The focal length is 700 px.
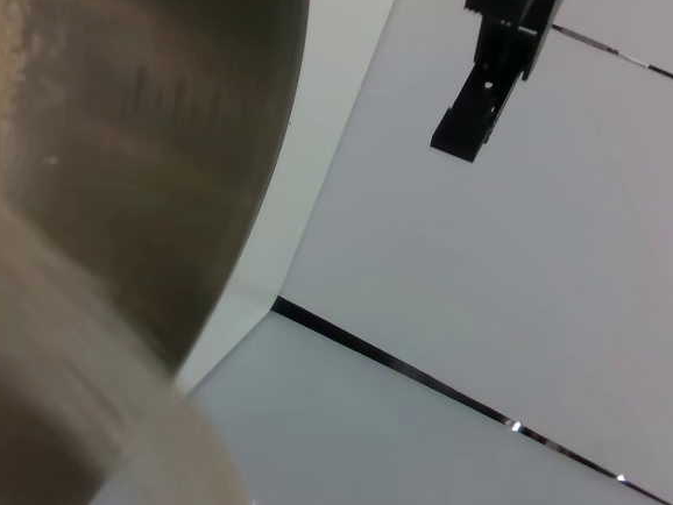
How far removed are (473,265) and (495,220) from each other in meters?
0.058

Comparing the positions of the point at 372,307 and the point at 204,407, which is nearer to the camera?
the point at 204,407

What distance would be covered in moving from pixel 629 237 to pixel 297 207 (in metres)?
0.340

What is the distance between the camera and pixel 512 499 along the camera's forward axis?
2.343 ft

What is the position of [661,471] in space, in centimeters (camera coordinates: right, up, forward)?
(35.6, -24.0, 77.9)

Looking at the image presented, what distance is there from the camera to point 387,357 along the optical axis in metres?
0.858

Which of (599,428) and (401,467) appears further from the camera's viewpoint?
(599,428)

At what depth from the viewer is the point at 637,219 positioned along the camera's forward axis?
2.339 feet

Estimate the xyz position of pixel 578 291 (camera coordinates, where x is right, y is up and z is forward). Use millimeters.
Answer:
(256, -41, 753)

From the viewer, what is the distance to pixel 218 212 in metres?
0.243

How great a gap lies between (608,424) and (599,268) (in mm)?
181

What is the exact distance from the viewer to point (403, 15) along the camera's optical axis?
73.2 centimetres

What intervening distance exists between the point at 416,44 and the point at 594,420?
45.3cm

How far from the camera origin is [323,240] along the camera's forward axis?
0.835 m

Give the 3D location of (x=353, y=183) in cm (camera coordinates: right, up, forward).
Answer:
(1.9, 7.9, 80.1)

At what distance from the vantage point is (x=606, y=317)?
29.54 inches

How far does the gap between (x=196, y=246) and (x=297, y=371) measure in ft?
1.825

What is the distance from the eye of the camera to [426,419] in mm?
790

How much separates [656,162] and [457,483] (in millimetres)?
371

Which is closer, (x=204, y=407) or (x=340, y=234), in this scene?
(x=204, y=407)

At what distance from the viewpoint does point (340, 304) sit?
0.853 m
